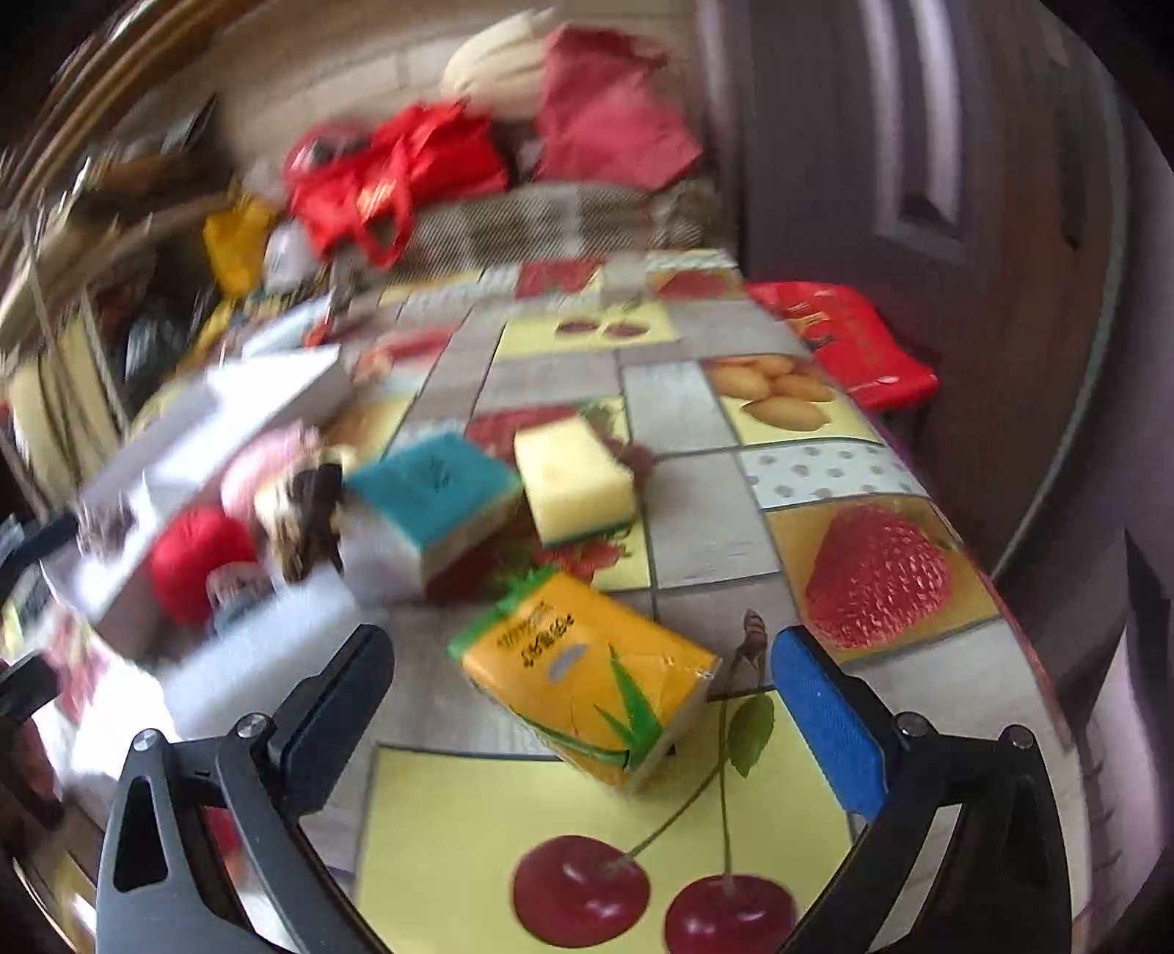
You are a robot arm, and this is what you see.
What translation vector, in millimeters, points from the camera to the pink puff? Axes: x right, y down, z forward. -188, -22, 218
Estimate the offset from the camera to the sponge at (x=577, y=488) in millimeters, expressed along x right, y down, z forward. -2, -3, 191
